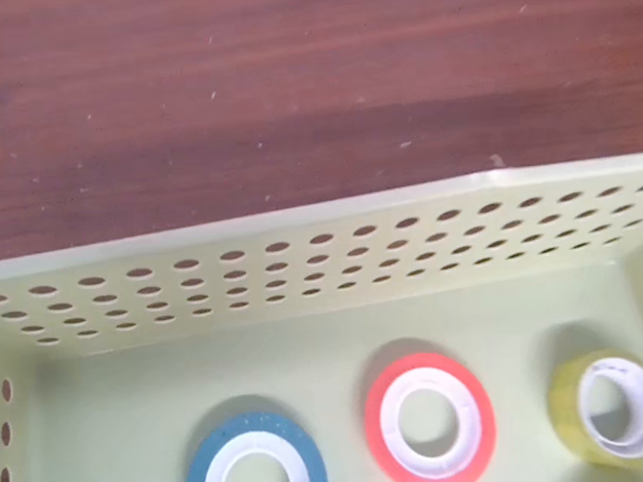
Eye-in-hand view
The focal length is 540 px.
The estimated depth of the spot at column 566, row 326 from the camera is 9.9 in.
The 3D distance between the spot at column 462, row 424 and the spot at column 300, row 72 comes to 7.1 in.
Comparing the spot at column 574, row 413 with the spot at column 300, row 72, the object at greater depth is the spot at column 300, row 72.
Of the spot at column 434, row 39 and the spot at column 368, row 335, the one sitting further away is the spot at column 434, row 39.
